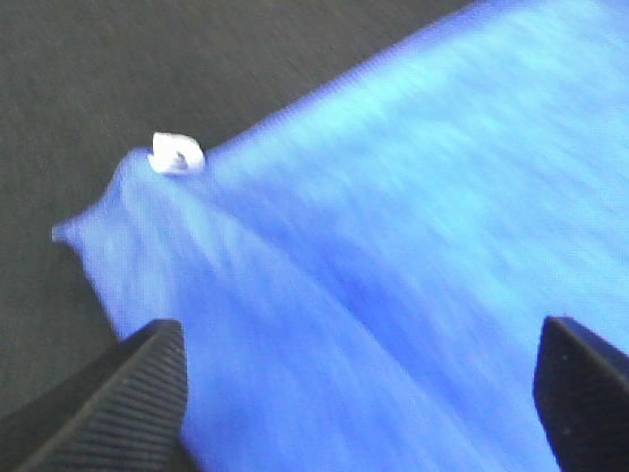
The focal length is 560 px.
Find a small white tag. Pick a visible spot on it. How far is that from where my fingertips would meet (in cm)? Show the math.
Where the fingertips would meet: at (360, 358), depth ≈ 12.1 cm
Small white tag: at (176, 152), depth ≈ 24.2 cm
Ahead = object depth - fingertip depth = 24.2 - 12.1 = 12.1 cm
Right of the fingertips ≈ -8.0 cm
Down from the fingertips ≈ -5.7 cm
Total distance = √(ahead² + right² + down²) = √(12.1² + (-8.0)² + (-5.7)²) = 15.6 cm
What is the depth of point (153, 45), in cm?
28.3
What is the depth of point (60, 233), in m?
0.25
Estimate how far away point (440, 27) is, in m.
0.29
